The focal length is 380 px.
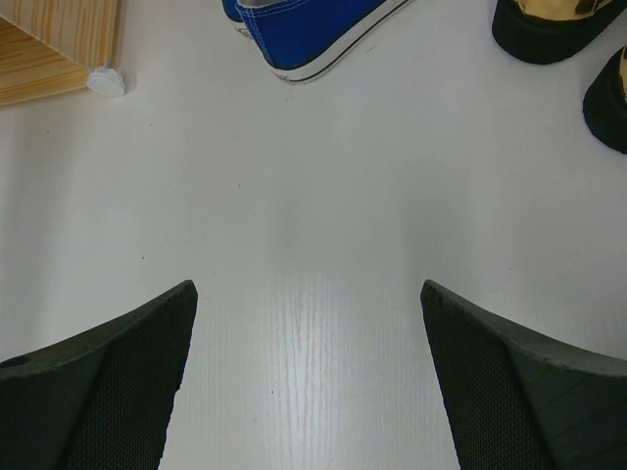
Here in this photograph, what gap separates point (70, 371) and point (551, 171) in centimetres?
29.5

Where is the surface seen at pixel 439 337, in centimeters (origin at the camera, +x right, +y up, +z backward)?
(4.2, -3.4, -12.7)

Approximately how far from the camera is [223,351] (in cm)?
32.3

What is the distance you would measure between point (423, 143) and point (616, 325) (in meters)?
0.176

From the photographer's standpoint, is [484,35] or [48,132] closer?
[484,35]

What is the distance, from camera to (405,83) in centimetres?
30.9

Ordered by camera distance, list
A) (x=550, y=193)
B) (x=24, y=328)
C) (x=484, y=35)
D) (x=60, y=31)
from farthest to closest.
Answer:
(x=24, y=328) > (x=60, y=31) > (x=484, y=35) > (x=550, y=193)

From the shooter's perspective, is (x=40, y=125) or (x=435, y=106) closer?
(x=435, y=106)

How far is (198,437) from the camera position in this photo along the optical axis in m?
0.318

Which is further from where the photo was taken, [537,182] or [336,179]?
[336,179]

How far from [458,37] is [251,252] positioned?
0.242 meters

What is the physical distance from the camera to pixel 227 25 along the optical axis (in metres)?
0.377

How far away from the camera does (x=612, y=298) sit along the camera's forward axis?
24.1cm

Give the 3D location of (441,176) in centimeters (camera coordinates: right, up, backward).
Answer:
(9.8, 4.5, -28.8)

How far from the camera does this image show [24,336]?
40.2cm

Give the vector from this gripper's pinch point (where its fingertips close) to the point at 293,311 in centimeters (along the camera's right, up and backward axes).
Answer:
(-1.3, -4.0, -16.0)

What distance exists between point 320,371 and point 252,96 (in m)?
0.250

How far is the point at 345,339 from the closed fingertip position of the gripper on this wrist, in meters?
0.157

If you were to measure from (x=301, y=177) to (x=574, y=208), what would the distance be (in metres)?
0.202

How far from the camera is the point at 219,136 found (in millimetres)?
360

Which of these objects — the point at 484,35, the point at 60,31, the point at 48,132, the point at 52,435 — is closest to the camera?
the point at 52,435

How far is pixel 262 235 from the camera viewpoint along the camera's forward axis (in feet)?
1.079

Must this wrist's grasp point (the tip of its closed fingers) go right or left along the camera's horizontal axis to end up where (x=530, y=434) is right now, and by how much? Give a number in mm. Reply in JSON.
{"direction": "right", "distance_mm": 45}

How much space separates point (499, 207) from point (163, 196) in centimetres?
29.6

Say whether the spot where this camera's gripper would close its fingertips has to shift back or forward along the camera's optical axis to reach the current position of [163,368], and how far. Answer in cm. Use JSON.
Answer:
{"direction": "back", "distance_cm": 3.4}

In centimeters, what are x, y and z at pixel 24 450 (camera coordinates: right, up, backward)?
(-4.8, -3.6, -6.3)

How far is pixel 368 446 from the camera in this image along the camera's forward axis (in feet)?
0.900
